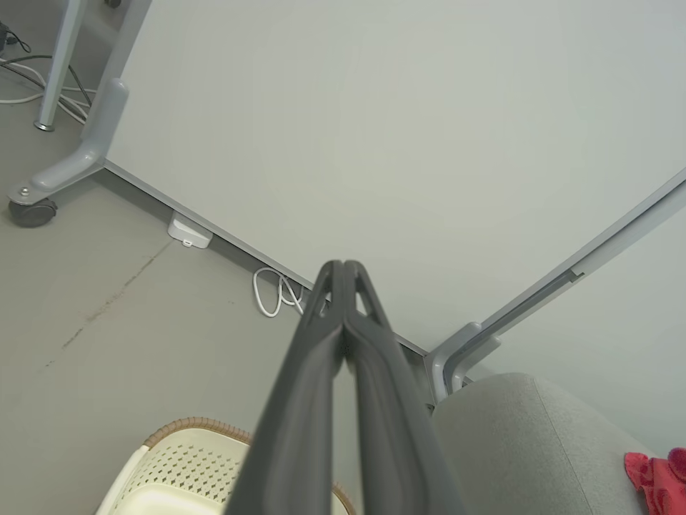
Q: In this picture, how far from the camera is the point at (156, 252)?
A: approximately 0.743 m
Q: camera to the seat at (524, 435) distance pls
A: approximately 0.555 m
Q: The point at (664, 159) from the point at (287, 302), distance?
A: approximately 0.866 m
Q: Not the pixel distance, the real one: how far is the seat at (524, 435) from the point at (274, 199)?
A: approximately 0.633 m
Q: So which is further, the point at (287, 302) or the point at (216, 195)?
A: the point at (287, 302)
Q: I want to know how far the point at (274, 199) is from the camera.
A: approximately 0.749 m
Q: Range to the point at (664, 159)?
A: approximately 0.645 m
